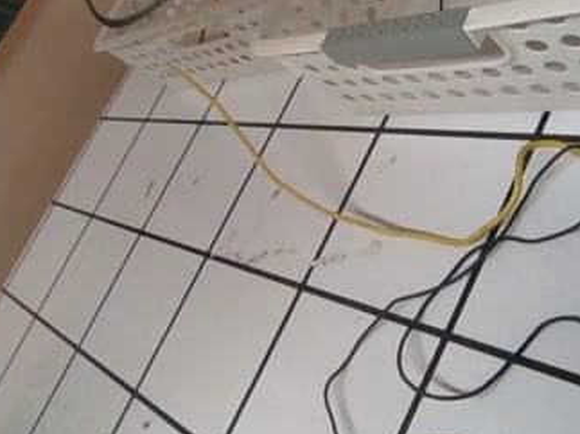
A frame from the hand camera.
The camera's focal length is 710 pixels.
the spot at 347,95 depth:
39.9cm.
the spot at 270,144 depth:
48.0cm.
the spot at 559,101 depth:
31.5cm.
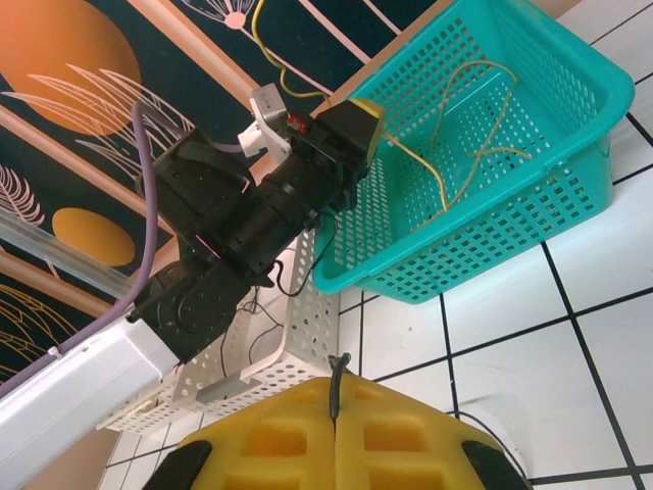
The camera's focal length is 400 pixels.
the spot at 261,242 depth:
32.3cm.
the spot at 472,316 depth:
34.6cm.
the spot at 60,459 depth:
74.1cm.
